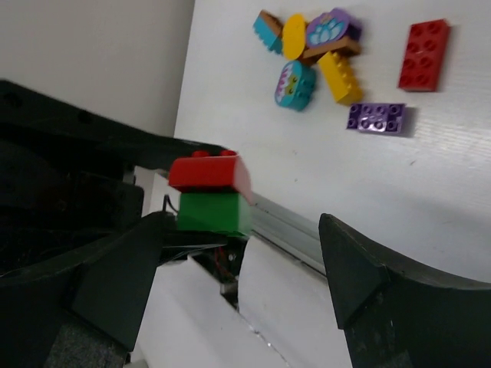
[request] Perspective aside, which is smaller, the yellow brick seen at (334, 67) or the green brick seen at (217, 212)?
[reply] the green brick
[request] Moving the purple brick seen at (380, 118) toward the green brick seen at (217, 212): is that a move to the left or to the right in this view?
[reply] left
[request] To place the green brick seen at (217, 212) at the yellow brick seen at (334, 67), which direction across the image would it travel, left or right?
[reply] right
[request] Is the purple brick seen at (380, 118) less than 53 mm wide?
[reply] yes
